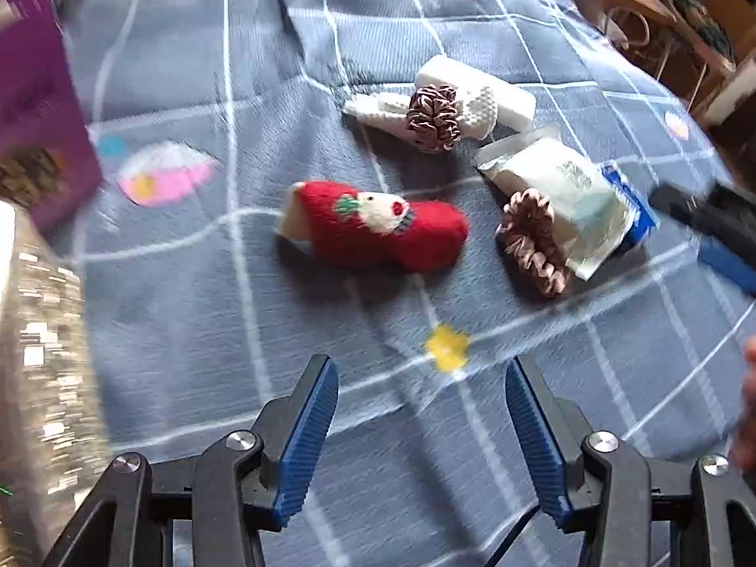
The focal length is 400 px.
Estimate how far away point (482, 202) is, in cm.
27.9
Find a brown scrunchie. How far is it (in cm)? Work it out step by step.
Position in the image: (526, 231)
Endpoints: (517, 193), (542, 295)
Span in the image = √((542 − 517)² + (295 − 193)²) = 105 px
Actual span ≈ 6.9 cm
Distance from the camera = focal length × actual span ÷ span in the image = 400 × 6.9 ÷ 105 = 26.3 cm
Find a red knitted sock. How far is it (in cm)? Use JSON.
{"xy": [355, 228], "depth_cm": 20.4}
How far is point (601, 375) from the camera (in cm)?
24.2
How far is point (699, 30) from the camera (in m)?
1.106
